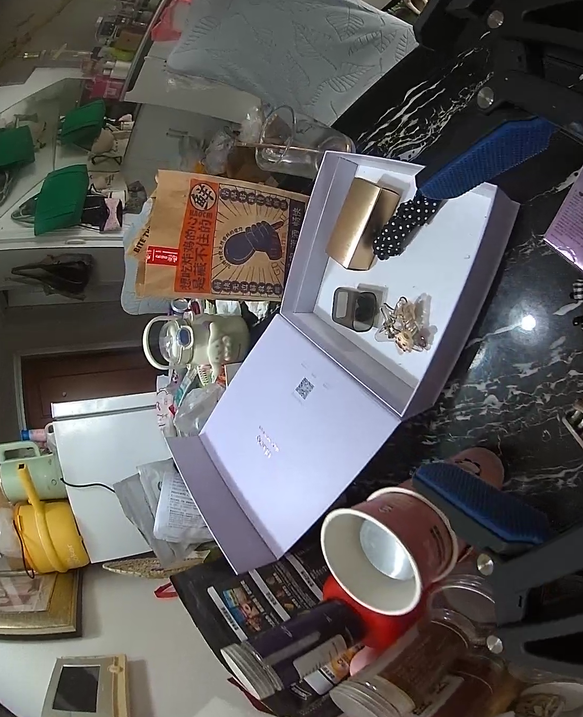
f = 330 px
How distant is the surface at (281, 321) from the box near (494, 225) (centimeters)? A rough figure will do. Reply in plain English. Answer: Somewhere around 28 centimetres.
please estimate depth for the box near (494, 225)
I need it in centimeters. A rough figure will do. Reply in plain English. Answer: Looks like 21 centimetres.
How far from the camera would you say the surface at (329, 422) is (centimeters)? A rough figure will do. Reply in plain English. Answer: 34 centimetres or so.
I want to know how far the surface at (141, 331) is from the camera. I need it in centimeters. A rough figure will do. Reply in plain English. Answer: The depth is 343 centimetres.
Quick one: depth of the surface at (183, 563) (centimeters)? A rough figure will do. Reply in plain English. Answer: Close to 53 centimetres.
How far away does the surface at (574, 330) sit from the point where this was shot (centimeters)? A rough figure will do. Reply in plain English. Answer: Depth: 19 centimetres.
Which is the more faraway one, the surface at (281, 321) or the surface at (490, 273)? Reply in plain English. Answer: The surface at (281, 321).
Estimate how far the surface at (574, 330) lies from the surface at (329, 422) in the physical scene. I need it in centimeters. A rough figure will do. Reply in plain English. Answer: 25 centimetres or so.
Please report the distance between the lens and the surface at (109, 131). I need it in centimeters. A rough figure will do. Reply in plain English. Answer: Looks like 170 centimetres.
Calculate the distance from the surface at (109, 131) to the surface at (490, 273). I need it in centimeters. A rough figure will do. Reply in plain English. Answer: Looks like 265 centimetres.
